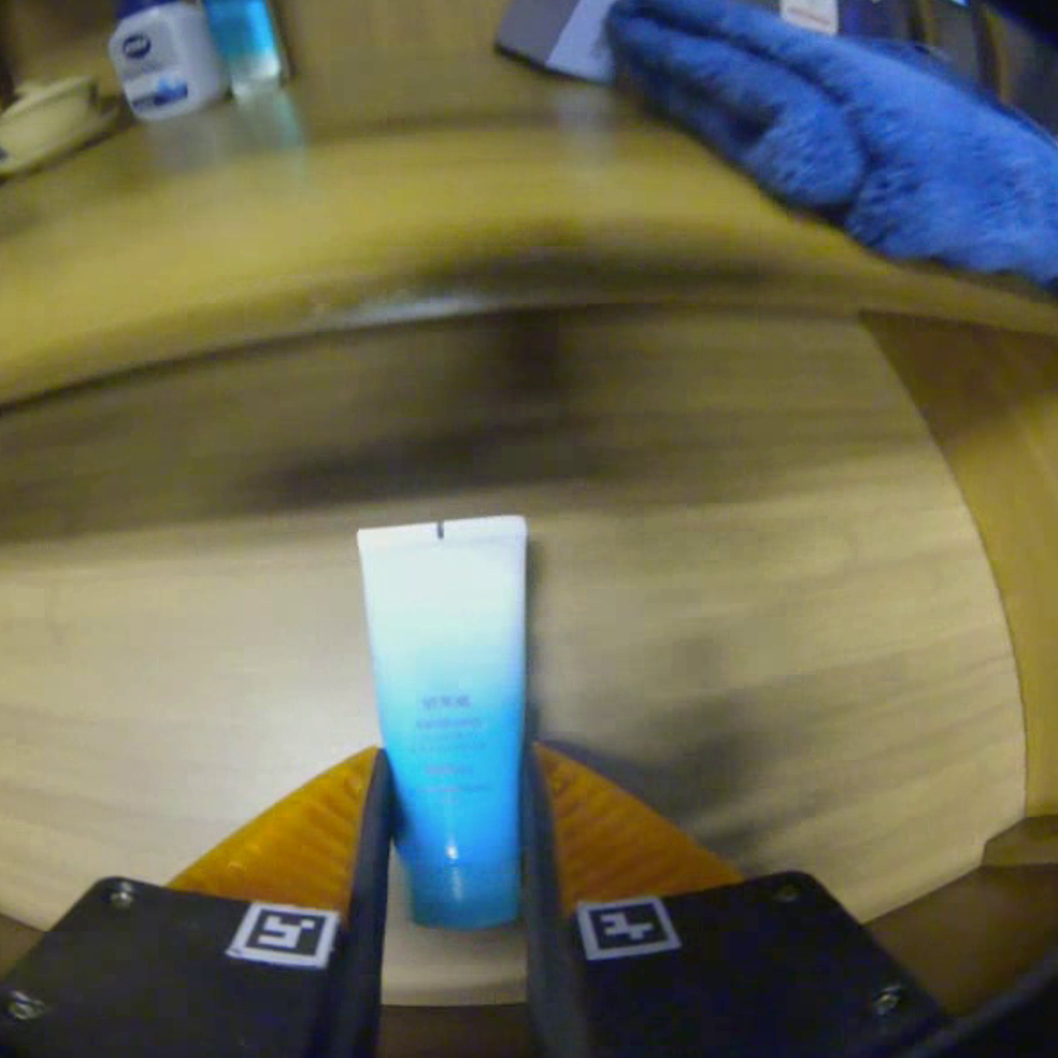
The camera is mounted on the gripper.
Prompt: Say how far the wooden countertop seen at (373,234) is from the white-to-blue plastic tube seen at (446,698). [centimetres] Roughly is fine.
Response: 12 centimetres

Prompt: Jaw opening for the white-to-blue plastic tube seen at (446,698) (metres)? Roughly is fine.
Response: 0.03 metres

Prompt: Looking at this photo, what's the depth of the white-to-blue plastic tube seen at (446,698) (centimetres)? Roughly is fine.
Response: 13 centimetres

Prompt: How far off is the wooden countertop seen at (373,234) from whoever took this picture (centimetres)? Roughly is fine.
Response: 11 centimetres

